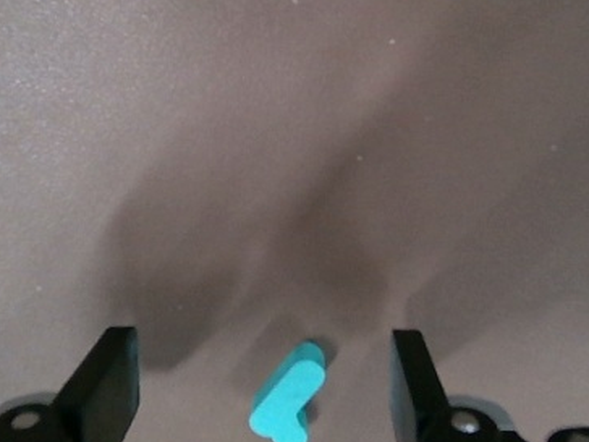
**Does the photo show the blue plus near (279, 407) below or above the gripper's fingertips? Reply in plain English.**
In the photo, the blue plus near (279, 407) is below the gripper's fingertips.

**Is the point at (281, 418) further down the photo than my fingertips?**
Yes.

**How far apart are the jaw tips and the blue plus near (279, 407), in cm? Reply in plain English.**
The gap from the gripper tips to the blue plus near (279, 407) is around 1.2 cm.

